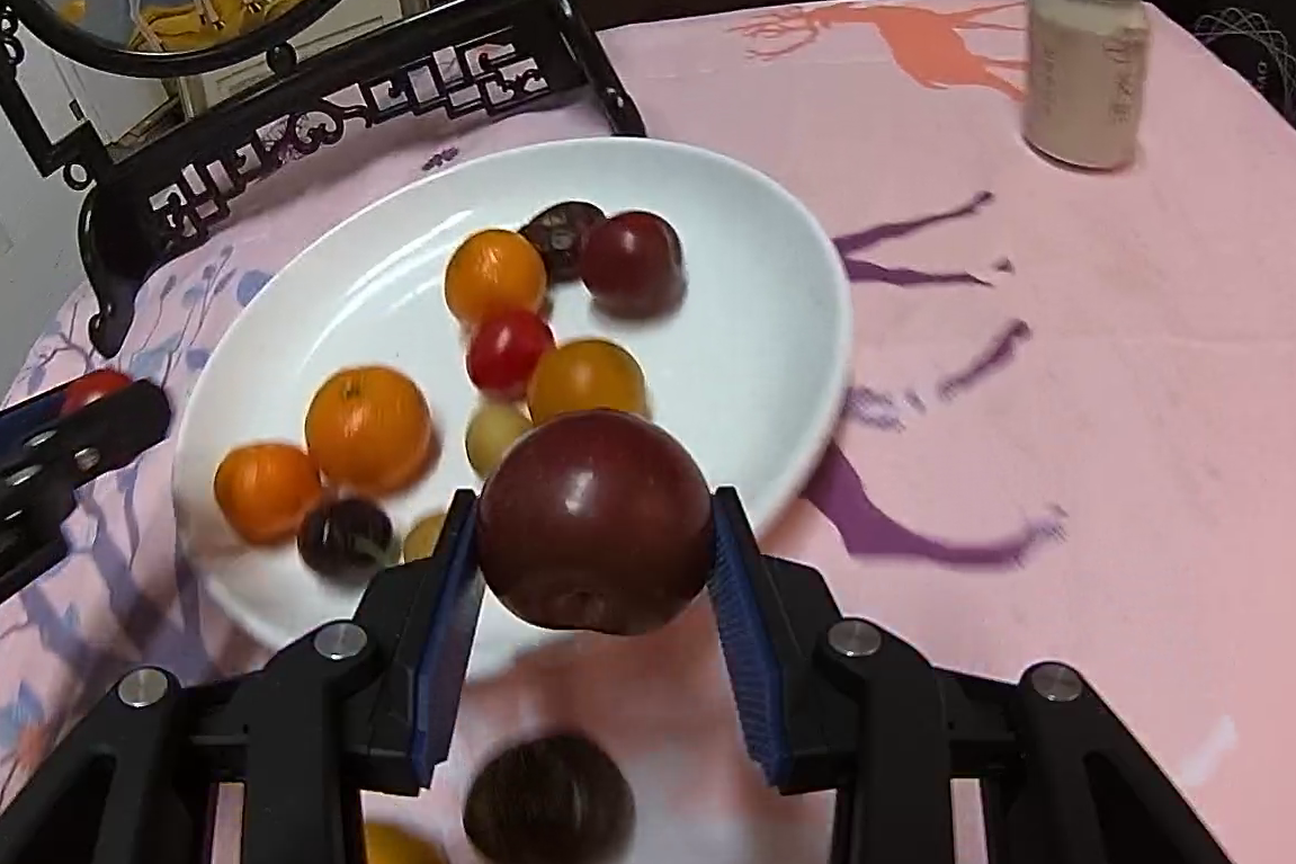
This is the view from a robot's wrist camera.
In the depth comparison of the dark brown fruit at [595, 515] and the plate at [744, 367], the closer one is the dark brown fruit.
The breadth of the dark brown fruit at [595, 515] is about 4 centimetres.
